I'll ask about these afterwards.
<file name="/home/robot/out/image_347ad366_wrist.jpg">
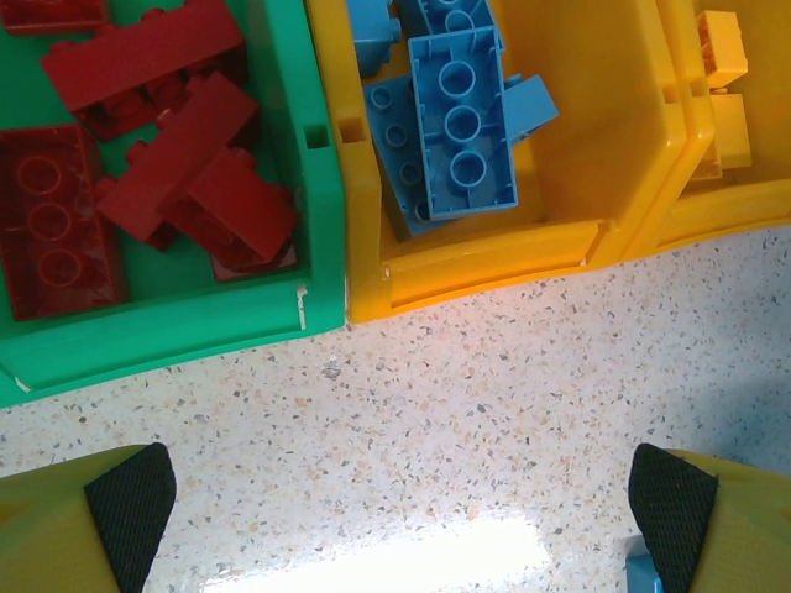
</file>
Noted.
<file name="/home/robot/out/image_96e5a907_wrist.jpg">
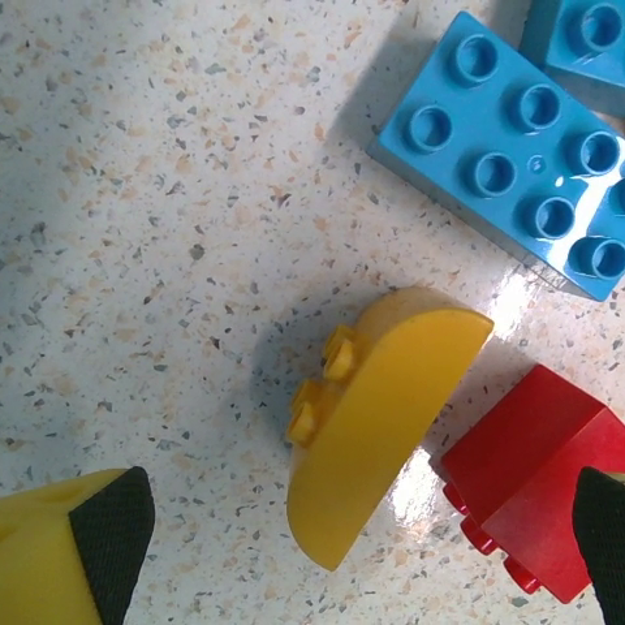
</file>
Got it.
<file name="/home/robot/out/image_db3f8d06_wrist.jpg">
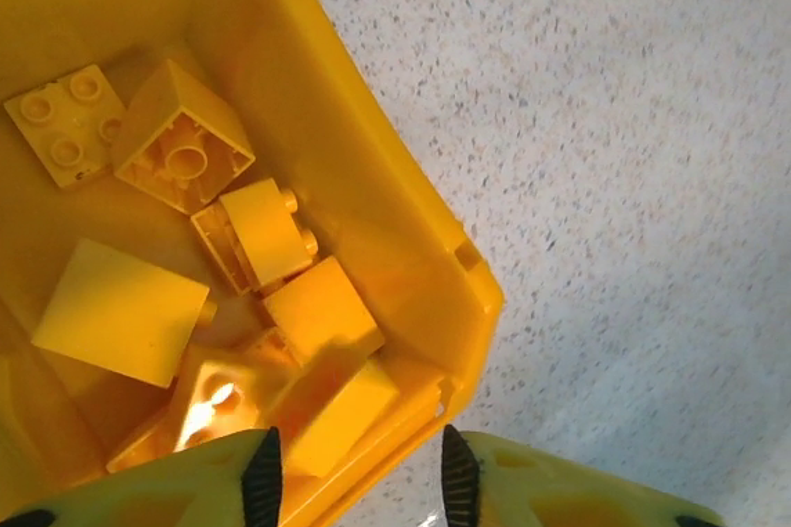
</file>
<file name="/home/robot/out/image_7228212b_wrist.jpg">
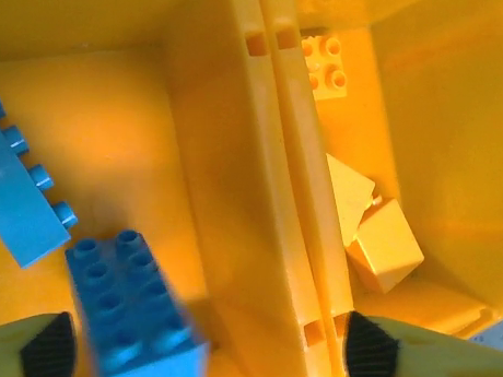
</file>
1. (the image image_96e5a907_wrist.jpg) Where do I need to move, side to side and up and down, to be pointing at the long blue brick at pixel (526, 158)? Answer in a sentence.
Aligning the claw with the long blue brick at pixel (526, 158) in the end effector's frame takes 0.034 metres to the right and 0.053 metres up.
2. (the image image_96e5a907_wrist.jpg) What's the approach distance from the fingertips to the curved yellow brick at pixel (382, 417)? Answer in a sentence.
Along the tool axis, the curved yellow brick at pixel (382, 417) sits beyond the tool tip by 0.014 metres.
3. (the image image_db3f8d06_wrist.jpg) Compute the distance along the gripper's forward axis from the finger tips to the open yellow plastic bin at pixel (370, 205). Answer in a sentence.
Ignoring sideways offset, the open yellow plastic bin at pixel (370, 205) is ahead of the fingertips along the gripper's axis by 0.080 metres.
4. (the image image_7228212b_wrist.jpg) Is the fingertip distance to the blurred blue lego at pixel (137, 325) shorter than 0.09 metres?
Yep
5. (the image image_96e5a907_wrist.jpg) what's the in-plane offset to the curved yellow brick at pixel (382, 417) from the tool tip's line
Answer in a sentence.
To aim the arm at the curved yellow brick at pixel (382, 417), jog it 0.004 metres to the right and 0.007 metres up.
